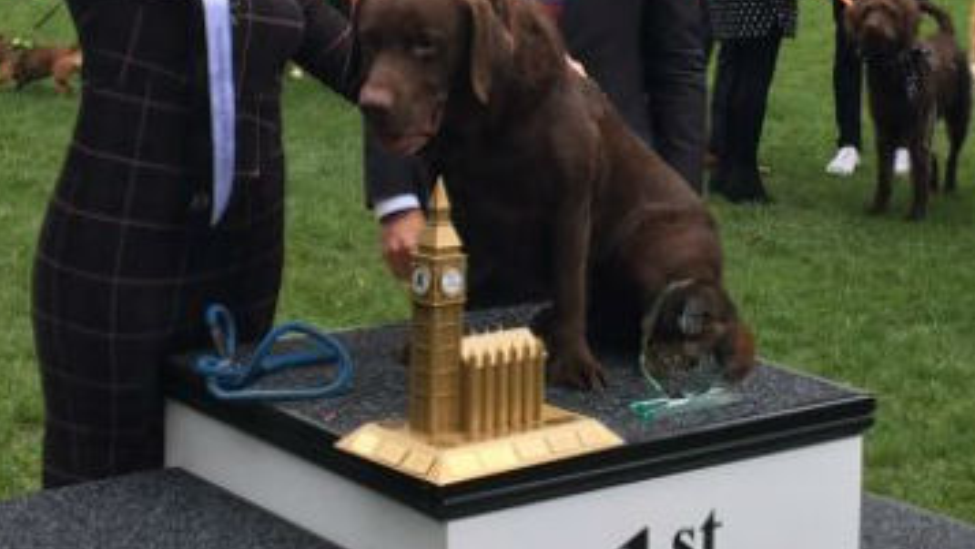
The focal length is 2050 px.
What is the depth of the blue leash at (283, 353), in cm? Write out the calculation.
Edges: (199, 353), (352, 384)
True size: about 26.2 cm
Size in the image = sqrt((352 - 199)^2 + (384 - 353)^2) = 156 px
Depth = focal length * true size / size in the image = 2050 * 26.2 / 156 = 344.3 cm
